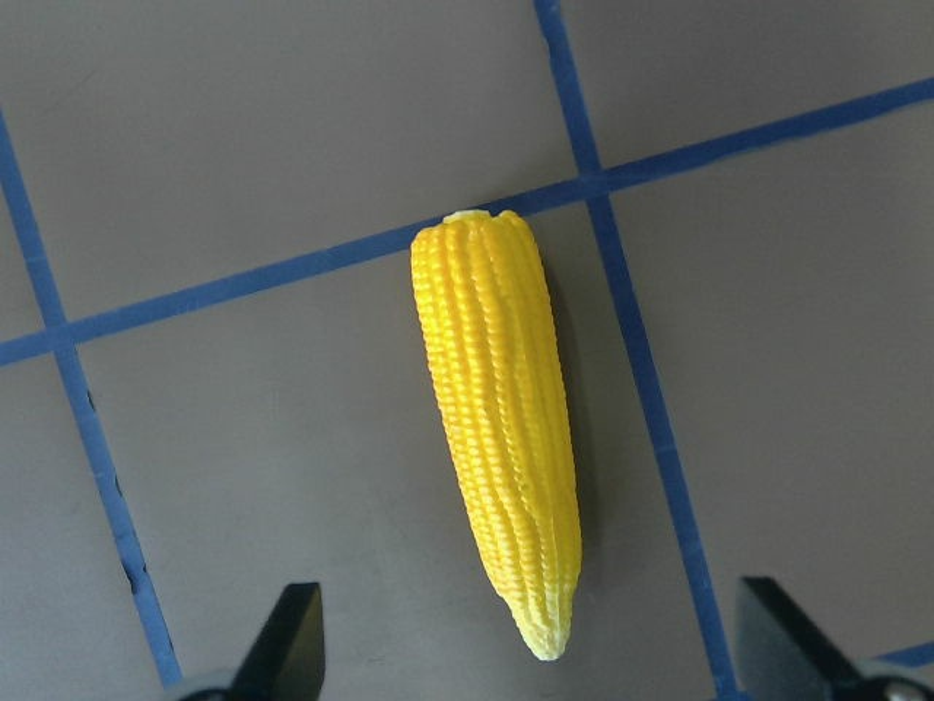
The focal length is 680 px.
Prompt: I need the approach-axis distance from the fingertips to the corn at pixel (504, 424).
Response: About 89 millimetres

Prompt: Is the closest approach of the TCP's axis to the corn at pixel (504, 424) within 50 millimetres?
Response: Yes

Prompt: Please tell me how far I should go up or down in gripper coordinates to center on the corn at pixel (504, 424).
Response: Up by 22 millimetres

